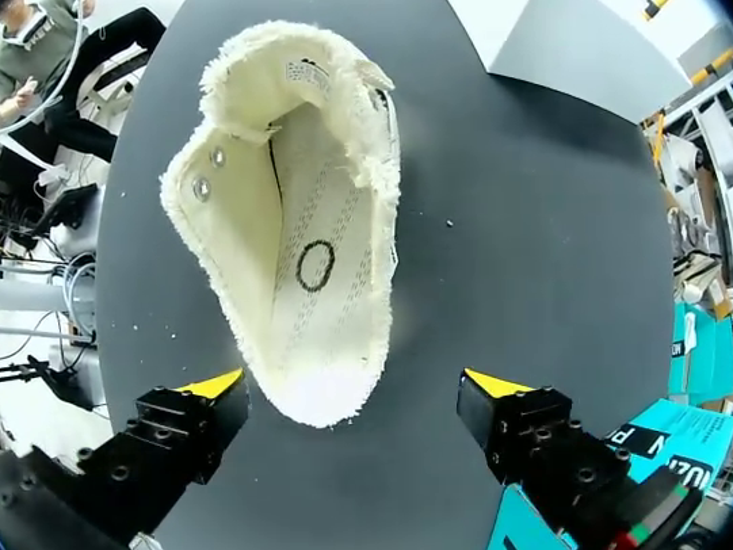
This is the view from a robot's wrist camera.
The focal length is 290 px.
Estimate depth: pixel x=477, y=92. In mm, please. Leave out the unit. 208
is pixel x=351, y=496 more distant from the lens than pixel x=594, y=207 no
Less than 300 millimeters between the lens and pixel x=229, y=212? yes
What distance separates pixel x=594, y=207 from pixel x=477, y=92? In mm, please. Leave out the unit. 157
